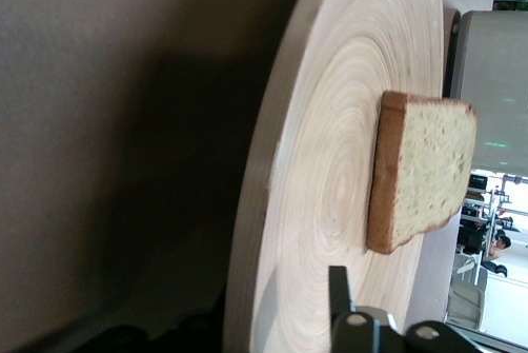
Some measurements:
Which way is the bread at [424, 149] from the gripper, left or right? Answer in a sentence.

To reach the bread at [424, 149], the hand has to go right.

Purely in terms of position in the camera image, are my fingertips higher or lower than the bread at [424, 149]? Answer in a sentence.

In the camera image, the fingertips appear lower than the bread at [424, 149].

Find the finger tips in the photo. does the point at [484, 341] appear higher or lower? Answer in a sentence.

The point at [484, 341] is lower in the photo.

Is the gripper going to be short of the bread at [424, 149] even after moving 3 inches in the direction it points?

yep

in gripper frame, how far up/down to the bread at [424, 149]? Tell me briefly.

Go 1.5 inches up.

